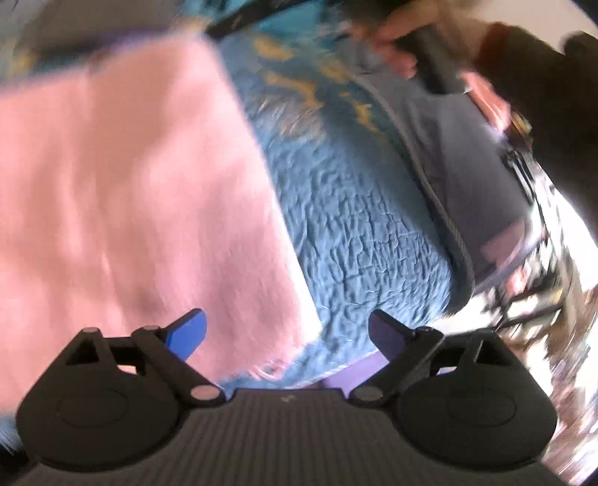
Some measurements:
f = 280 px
- Check whether the spot at pixel (307, 169) lies at a greater depth than the spot at pixel (91, 206).
(A) Yes
(B) No
- A
- Which lies at a shorter distance from the camera: the spot at pixel (463, 366) or the spot at pixel (475, 144)?
(A) the spot at pixel (463, 366)
(B) the spot at pixel (475, 144)
- A
- Distance between the spot at pixel (475, 144) and the spot at pixel (91, 206) please
(A) 92.2 centimeters
(B) 145.5 centimeters
(C) 58.5 centimeters
(D) 37.1 centimeters
- C
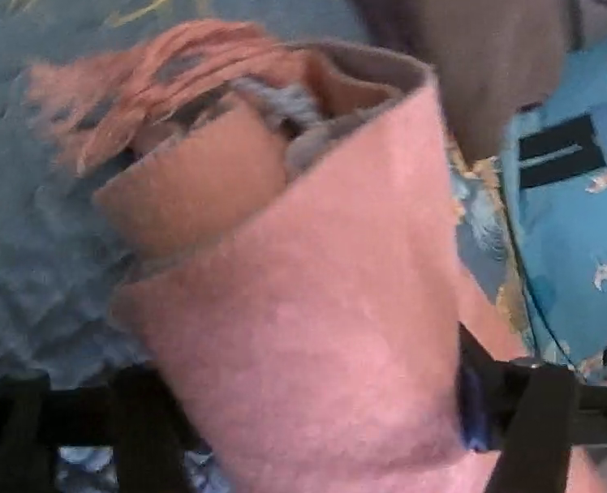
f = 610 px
- Check whether the spot at pixel (561, 284) lies at a greater depth than the spot at pixel (109, 69).
(A) Yes
(B) No
- A
- Which lies at a shorter distance from the camera: the spot at pixel (150, 7) or the spot at pixel (166, 320)?
(A) the spot at pixel (150, 7)
(B) the spot at pixel (166, 320)
- B
- Distance between the spot at pixel (109, 69) and the spot at pixel (102, 96) please
- 0.9 centimeters
